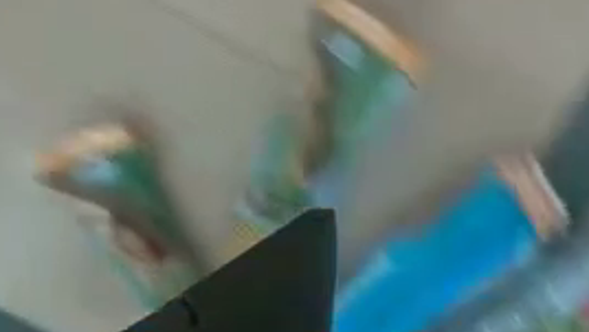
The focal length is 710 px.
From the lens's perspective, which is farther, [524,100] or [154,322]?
[524,100]

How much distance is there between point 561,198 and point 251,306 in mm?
193

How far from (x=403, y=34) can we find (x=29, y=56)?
13.7 centimetres

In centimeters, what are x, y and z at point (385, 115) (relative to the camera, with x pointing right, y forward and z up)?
(3.0, 22.6, 1.6)

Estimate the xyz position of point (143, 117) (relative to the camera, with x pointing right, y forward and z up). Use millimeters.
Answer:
(-53, 270, 18)

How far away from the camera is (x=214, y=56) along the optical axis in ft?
0.837

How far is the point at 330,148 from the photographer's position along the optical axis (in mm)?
231

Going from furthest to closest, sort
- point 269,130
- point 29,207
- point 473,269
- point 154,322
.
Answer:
point 29,207, point 269,130, point 473,269, point 154,322

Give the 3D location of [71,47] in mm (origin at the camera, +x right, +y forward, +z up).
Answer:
(-78, 268, 43)

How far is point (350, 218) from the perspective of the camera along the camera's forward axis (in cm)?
26.5

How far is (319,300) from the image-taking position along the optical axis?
0.097m

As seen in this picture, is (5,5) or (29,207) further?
(29,207)

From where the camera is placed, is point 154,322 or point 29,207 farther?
point 29,207

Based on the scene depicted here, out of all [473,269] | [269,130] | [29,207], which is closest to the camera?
[473,269]

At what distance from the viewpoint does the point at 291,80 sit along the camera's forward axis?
0.821ft

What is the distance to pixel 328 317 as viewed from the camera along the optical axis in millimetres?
103

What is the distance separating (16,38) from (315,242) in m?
0.213

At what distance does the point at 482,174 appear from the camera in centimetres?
24.5

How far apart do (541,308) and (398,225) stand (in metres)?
0.058

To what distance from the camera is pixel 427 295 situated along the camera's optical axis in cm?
24.0

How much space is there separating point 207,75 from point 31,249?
0.354 ft

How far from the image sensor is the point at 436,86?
0.784ft

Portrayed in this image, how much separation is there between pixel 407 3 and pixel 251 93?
6.4cm
